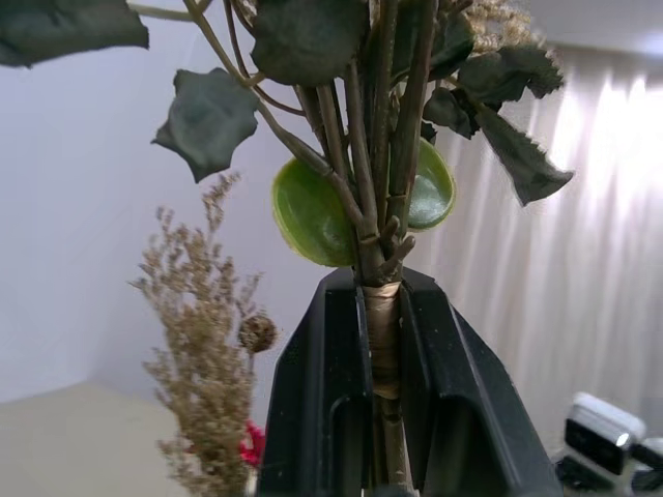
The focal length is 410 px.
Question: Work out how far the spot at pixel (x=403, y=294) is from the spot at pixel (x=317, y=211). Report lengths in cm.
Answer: 2.7 cm

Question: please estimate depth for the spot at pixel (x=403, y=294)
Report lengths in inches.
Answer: 3.2 in

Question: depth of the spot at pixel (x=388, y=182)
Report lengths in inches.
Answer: 3.2 in

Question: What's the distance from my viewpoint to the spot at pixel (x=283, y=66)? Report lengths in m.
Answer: 0.075 m

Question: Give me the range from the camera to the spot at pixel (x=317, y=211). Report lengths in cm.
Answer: 9.2 cm

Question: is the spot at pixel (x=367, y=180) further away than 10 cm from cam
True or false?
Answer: false

